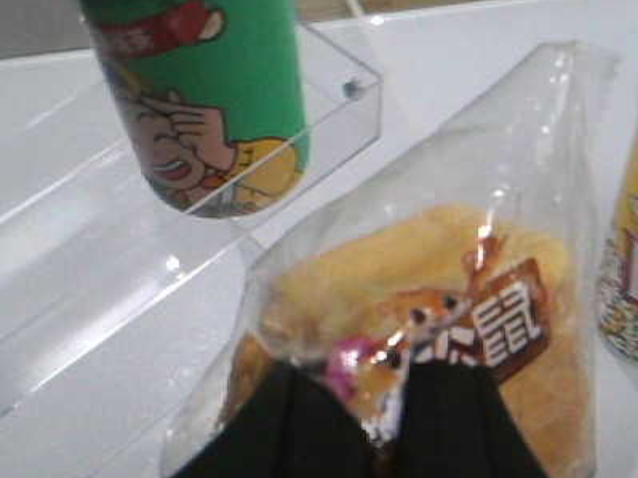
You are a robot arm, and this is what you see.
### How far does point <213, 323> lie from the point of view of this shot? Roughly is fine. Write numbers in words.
Forty-nine centimetres.

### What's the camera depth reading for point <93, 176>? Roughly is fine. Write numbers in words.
Fifty-eight centimetres.

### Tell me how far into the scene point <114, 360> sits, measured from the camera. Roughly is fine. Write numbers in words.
Forty-nine centimetres.

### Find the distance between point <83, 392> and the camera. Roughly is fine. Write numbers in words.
Forty-seven centimetres.

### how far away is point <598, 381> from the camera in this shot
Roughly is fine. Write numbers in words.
Forty-five centimetres.

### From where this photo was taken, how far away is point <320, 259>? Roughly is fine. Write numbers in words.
Fourteen centimetres.

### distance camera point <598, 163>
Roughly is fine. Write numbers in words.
Fifty-four centimetres.

